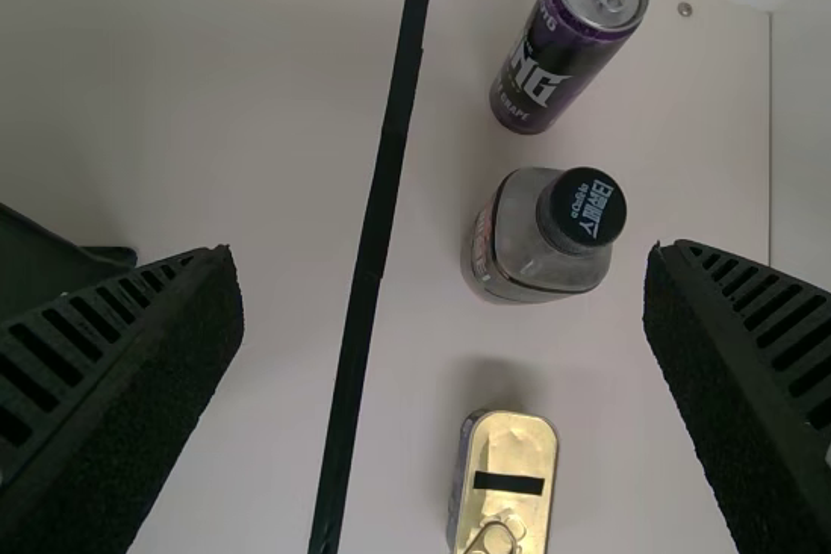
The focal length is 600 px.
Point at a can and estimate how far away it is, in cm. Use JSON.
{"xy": [553, 49], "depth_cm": 34.2}
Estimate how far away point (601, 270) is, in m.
0.312
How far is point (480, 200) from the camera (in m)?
0.437
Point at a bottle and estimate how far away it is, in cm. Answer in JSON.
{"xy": [532, 256], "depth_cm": 29.9}
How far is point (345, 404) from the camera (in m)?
0.386
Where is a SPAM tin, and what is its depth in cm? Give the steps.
Location: (506, 495)
Opposite edges: (457, 495), (552, 504)
Apparent size = √((552 − 457)² + (504 − 495)²) = 95 px
Actual size ≈ 5.8 cm
Distance from the camera = focal length × actual size ÷ apparent size = 600 × 5.8 ÷ 95 = 36.6 cm
